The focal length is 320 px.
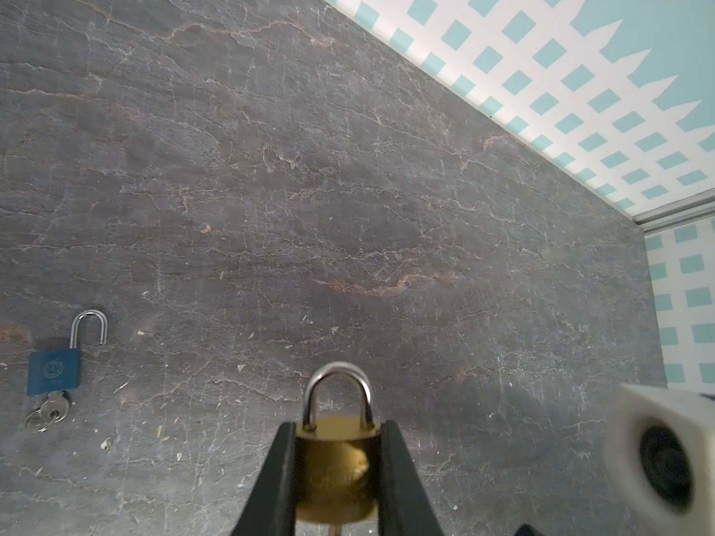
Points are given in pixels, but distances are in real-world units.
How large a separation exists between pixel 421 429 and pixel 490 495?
101mm

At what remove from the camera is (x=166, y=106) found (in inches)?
10.68

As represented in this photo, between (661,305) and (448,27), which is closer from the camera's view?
(448,27)

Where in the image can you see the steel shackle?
(339, 390)

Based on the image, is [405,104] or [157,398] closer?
[157,398]

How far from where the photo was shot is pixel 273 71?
1.101 feet

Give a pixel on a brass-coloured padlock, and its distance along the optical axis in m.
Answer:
(337,471), 0.076 m

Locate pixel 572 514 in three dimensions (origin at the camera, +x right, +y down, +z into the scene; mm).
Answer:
(239, 259, 382)

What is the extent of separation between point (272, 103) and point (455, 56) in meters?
0.31

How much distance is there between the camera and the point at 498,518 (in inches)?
13.10

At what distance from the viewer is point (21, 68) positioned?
224 mm

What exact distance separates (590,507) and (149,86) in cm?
63.0

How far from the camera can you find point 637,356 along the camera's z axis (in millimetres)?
531

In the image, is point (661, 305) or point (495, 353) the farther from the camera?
point (661, 305)

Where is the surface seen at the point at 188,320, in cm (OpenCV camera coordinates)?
(-13.4, 3.8, 24.0)

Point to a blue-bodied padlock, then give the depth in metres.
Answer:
(54, 371), 0.187 metres

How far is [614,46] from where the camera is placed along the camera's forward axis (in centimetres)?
44.0

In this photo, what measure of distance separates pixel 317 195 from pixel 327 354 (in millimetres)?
149

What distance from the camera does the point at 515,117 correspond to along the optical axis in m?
0.55

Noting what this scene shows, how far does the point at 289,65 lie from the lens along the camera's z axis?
0.35 metres
